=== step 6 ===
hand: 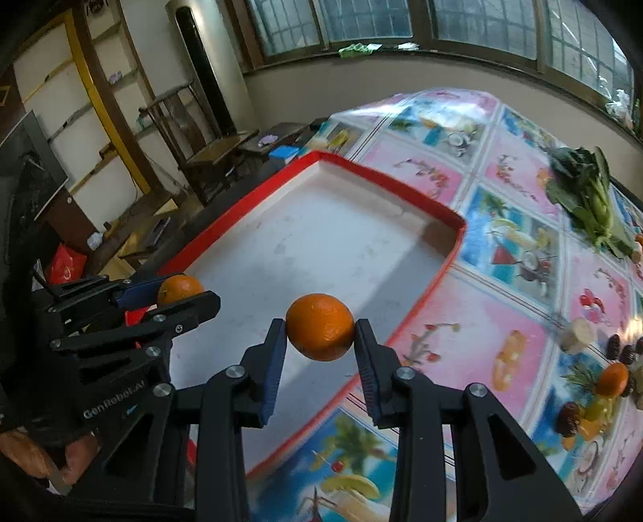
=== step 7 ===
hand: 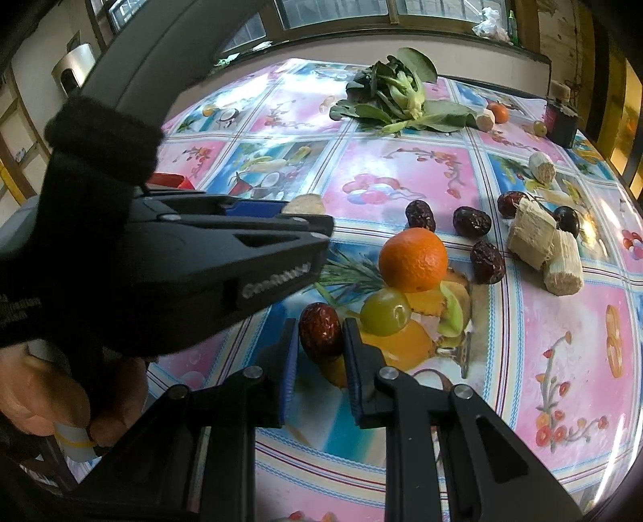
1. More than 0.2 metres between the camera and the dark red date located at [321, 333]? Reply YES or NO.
NO
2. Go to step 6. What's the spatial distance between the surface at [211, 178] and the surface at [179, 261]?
Close to 1.204 metres.
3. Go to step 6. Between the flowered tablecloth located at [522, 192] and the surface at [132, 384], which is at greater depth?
The flowered tablecloth located at [522, 192] is deeper.
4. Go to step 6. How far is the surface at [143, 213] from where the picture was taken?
1.271 metres.
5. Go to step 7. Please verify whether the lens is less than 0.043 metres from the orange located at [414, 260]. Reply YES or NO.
NO
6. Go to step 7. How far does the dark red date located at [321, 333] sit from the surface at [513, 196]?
About 0.152 metres apart.
